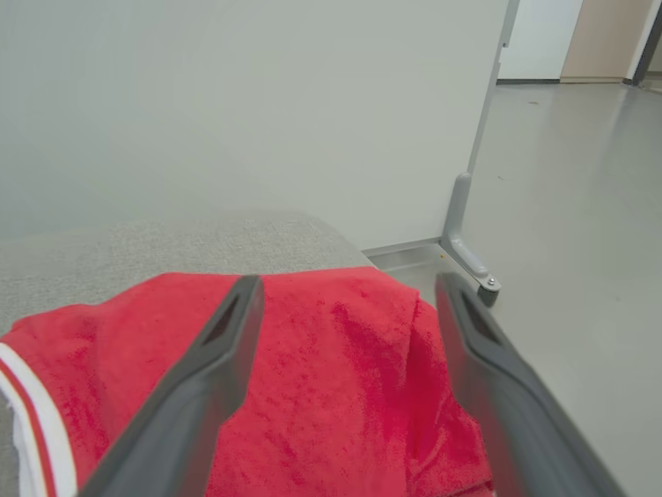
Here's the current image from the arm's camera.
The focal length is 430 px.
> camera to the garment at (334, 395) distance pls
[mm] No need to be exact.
approx. 192 millimetres
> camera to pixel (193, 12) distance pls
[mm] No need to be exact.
approx. 619 millimetres
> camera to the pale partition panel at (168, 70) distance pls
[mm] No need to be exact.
approx. 643 millimetres
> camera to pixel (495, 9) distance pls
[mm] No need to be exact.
approx. 809 millimetres
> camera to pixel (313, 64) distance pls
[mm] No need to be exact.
approx. 728 millimetres
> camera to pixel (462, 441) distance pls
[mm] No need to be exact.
approx. 203 millimetres
